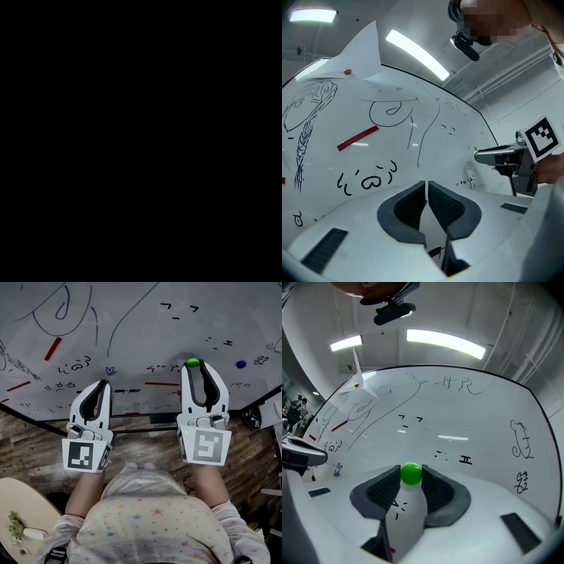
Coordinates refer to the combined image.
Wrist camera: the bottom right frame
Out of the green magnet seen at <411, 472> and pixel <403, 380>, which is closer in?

the green magnet seen at <411, 472>

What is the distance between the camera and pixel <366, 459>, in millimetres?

142 millimetres

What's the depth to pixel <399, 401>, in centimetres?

23.1 centimetres

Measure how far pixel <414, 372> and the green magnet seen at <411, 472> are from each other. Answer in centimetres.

37.5 centimetres

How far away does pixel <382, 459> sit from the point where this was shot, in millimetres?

142 millimetres

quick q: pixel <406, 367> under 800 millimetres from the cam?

yes

